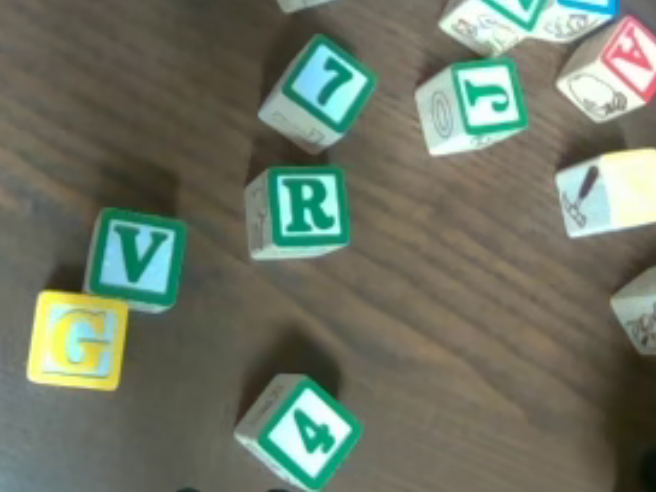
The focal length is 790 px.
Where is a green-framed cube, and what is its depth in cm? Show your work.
Position in the image: (136, 239)
Edge pixels: (89, 251), (181, 269)
Size in the image = sqrt((181 - 89)**2 + (269 - 251)**2) = 94 px
Physical size ~ 3.2 cm
Depth = focal length * physical size / size in the image = 790 * 3.2 / 94 = 26.9 cm
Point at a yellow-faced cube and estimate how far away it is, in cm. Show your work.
Position in the image: (83, 324)
Edge pixels: (71, 387), (85, 294)
Size in the image = sqrt((85 - 71)**2 + (387 - 294)**2) = 94 px
Physical size ~ 3.1 cm
Depth = focal length * physical size / size in the image = 790 * 3.1 / 94 = 26.1 cm
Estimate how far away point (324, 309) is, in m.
0.32
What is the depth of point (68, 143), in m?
0.30
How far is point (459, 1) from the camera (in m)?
0.33
